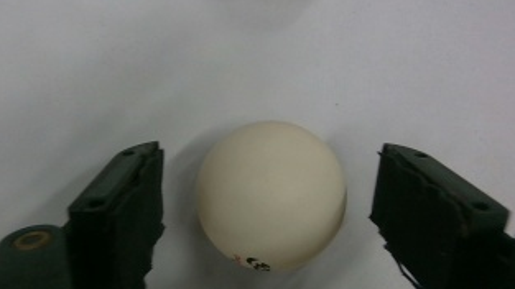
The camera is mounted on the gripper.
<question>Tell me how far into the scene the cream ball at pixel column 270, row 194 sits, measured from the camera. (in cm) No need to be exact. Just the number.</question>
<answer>8</answer>
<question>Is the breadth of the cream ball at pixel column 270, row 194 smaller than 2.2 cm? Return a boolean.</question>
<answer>false</answer>
